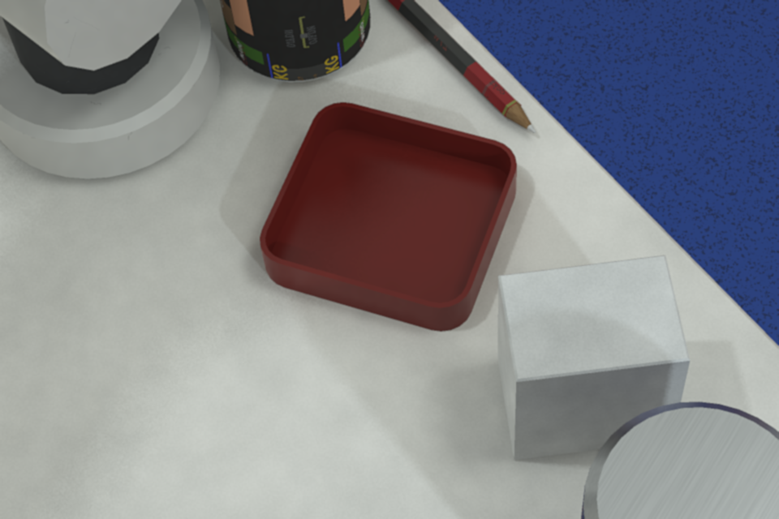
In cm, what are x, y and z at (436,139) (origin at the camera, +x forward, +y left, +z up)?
(69.9, -2.0, 5.2)

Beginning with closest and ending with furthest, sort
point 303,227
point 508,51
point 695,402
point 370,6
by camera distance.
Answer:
point 695,402 < point 303,227 < point 370,6 < point 508,51

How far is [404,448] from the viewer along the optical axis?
2.094ft

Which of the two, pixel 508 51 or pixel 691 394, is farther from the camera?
pixel 508 51

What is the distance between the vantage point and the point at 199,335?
2.197 feet

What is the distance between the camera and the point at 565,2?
1574mm

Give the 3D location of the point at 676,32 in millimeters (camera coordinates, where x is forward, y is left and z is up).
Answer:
(1547, -273, 216)

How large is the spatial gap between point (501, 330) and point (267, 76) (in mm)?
185

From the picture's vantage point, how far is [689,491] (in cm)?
50.5

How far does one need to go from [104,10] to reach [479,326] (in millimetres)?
196

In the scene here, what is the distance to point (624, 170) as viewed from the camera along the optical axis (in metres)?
1.469

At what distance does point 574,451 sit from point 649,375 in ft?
0.209

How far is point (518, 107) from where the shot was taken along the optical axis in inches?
27.97

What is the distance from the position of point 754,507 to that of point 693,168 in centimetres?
99.1

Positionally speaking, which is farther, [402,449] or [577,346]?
[402,449]

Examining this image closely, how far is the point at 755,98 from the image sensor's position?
1.502 m

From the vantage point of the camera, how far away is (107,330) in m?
0.673
